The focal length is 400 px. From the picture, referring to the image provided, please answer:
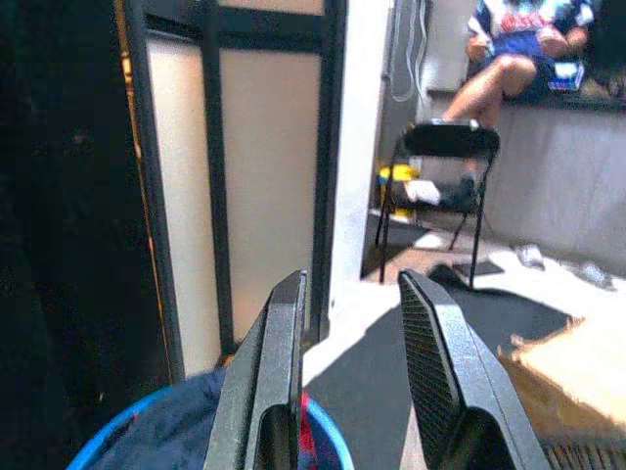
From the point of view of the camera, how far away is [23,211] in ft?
1.217

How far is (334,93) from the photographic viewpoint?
1.090m

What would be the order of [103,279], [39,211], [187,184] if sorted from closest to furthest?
[39,211], [103,279], [187,184]

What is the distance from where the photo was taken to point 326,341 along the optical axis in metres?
1.427

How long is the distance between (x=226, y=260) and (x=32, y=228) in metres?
0.784

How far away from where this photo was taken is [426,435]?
3.23 inches

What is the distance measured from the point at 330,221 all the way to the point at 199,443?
0.859 m

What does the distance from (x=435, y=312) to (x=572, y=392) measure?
112.7 cm

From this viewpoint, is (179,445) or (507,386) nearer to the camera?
(507,386)

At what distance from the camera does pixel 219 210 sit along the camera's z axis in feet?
3.555

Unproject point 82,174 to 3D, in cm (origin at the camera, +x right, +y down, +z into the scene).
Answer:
(-23.6, -5.6, 41.0)

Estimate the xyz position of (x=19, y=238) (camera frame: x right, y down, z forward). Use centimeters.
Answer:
(-27.3, 0.8, 37.1)

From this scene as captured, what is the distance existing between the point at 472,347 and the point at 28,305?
441mm

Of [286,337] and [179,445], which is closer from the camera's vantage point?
[286,337]

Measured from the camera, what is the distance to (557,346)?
1.119m

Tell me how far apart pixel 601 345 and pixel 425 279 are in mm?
1318

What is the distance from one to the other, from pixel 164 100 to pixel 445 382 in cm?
88.5

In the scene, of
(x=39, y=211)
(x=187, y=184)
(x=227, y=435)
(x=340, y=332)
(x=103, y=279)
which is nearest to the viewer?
(x=227, y=435)

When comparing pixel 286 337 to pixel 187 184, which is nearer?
pixel 286 337

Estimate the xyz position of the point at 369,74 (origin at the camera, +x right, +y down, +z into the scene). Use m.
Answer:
(0.172, -0.464, 1.195)

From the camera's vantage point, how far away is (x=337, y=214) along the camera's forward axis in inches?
49.91

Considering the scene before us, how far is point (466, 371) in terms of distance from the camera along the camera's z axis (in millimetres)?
73

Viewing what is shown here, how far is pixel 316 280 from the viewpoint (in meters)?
1.317
